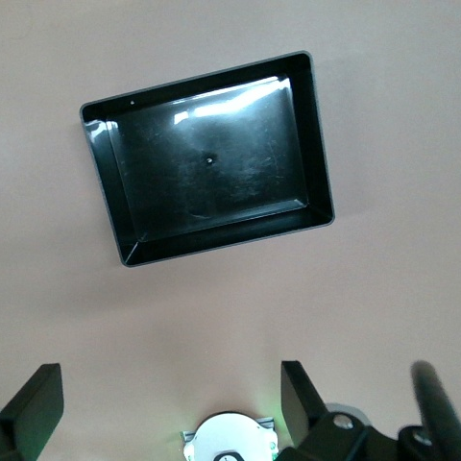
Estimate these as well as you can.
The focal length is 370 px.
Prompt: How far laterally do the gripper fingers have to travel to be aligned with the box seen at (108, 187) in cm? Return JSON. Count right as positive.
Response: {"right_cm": -11.7}

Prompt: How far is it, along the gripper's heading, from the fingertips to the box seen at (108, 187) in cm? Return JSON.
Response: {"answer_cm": 40.3}

